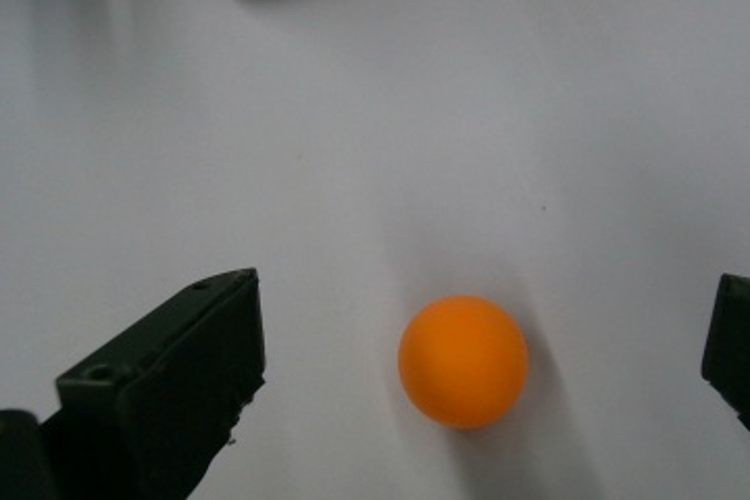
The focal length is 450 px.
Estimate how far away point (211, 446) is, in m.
0.068
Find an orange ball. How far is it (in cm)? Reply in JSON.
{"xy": [463, 361], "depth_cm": 12.4}
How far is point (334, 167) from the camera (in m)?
0.187
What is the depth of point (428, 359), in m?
0.127
